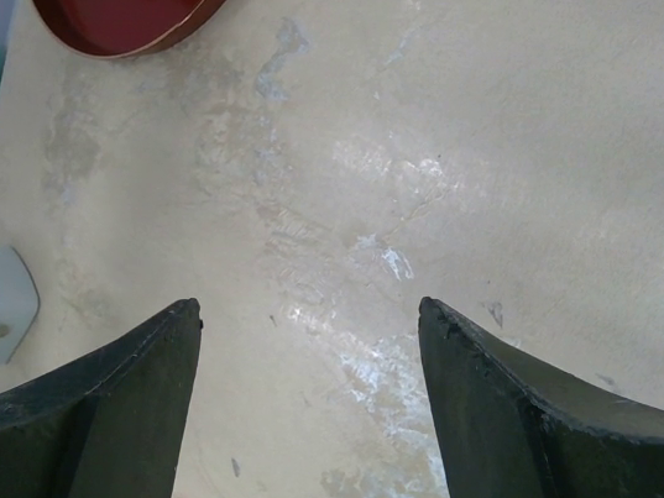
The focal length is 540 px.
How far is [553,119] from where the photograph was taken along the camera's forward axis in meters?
0.30

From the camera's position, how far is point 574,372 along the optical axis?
29.5 centimetres

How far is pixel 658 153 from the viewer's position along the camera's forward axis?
0.27m

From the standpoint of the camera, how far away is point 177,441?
4.83 inches

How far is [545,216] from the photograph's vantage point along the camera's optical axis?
0.983ft

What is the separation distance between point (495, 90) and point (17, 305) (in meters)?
0.48

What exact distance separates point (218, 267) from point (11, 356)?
12.26 inches

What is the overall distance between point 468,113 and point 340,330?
16.1cm

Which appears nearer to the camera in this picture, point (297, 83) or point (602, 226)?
point (602, 226)

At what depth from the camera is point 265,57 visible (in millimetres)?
387

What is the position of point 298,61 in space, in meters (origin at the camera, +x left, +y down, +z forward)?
(0.024, -0.131, 0.374)

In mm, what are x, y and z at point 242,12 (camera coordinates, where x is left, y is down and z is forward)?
(67, -176, 396)

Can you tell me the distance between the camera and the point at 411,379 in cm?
34.1

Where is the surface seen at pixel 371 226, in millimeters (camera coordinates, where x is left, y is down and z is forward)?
(-25, -14, 351)

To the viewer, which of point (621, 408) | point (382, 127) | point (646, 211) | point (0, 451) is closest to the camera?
point (0, 451)

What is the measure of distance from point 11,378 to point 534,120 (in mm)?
574

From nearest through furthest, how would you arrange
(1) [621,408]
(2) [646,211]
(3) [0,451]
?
(3) [0,451] → (1) [621,408] → (2) [646,211]

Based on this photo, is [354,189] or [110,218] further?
[110,218]

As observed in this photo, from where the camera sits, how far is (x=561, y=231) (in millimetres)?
296

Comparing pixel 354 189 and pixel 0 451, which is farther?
pixel 354 189

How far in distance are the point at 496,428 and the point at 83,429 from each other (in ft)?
0.22

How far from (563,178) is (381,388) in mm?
169

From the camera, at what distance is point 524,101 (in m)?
0.30
